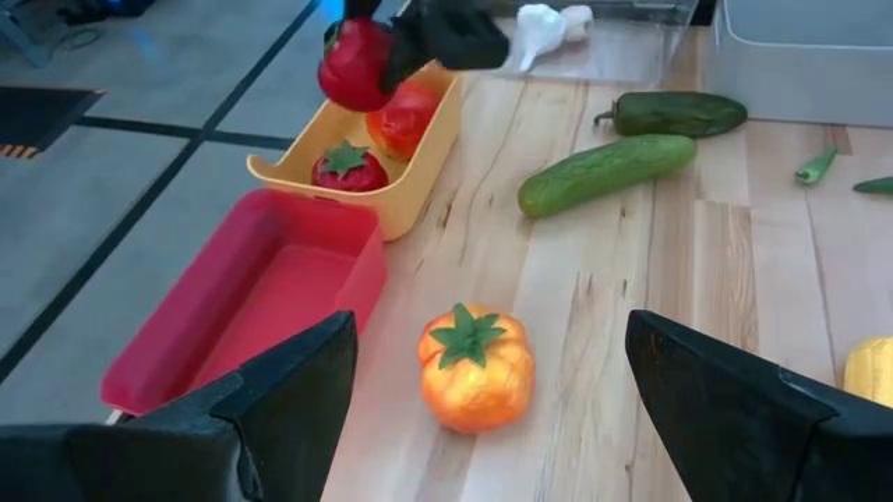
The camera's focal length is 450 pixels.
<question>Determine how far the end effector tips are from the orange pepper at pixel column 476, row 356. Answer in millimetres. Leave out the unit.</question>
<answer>162</answer>
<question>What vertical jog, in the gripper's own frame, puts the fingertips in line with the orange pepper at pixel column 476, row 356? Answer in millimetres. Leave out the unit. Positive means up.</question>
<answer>-91</answer>
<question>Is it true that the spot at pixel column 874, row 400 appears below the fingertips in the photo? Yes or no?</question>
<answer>Yes.</answer>
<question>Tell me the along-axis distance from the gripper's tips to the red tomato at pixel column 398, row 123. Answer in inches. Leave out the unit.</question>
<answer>13.6</answer>
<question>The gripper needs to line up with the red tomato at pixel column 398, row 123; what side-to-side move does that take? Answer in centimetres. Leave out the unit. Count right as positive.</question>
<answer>-6.1</answer>
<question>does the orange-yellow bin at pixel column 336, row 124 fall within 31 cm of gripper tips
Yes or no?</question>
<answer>No.</answer>
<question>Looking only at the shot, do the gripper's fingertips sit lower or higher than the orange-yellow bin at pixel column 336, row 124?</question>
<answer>Lower.</answer>
